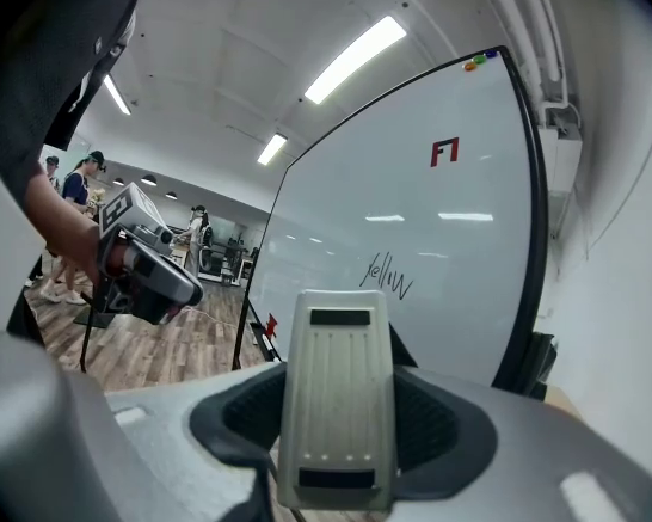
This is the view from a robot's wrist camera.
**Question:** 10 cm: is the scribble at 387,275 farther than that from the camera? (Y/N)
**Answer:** Y

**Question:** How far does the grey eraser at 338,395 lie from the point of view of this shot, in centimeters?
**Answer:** About 6.8 cm

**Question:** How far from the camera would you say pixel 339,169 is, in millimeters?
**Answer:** About 562 mm

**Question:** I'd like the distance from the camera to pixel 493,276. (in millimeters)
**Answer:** About 159 mm

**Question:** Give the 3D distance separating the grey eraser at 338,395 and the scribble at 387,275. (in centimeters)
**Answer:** About 24.7 cm

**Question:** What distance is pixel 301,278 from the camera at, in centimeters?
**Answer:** About 55.7 cm

